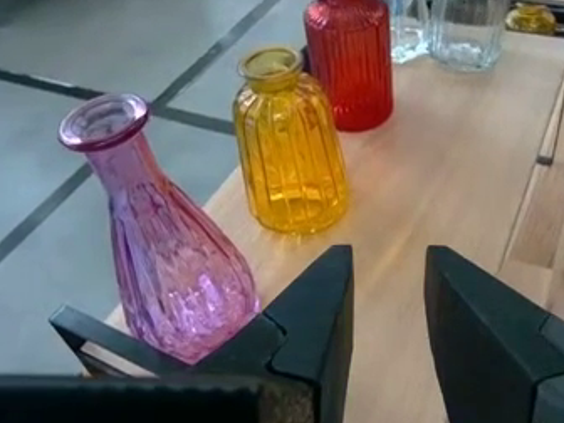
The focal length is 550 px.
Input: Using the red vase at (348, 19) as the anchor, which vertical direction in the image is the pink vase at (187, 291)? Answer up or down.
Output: Down.
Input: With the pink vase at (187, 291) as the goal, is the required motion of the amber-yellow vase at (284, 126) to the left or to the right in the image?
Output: Left.
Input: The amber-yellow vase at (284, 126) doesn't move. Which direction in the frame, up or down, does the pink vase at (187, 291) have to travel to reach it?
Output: Up.
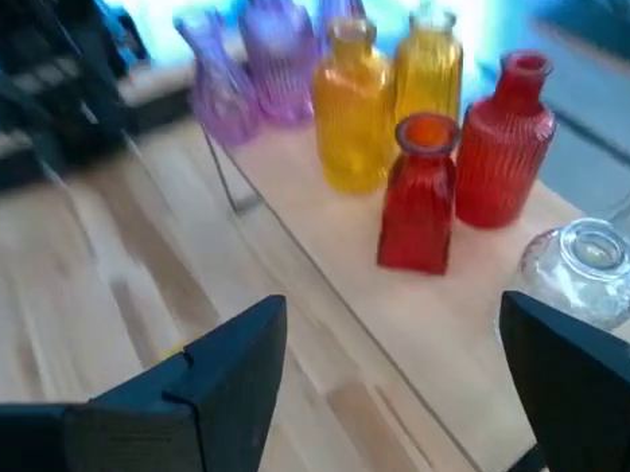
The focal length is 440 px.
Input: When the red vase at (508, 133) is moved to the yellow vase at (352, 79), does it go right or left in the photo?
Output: Left.
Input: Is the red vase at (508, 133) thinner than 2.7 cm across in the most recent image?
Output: No.
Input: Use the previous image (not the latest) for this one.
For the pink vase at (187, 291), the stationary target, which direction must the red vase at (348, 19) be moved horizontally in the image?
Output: Left.
